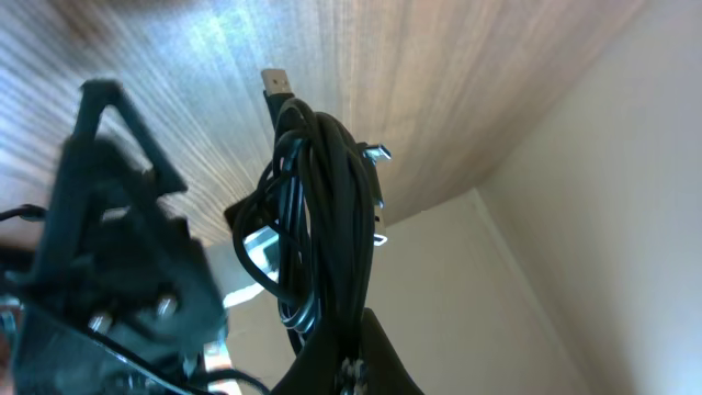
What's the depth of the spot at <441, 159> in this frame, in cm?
64.0 centimeters

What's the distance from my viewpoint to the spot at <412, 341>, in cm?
89.5 centimeters

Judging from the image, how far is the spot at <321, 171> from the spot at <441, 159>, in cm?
56.8 centimeters

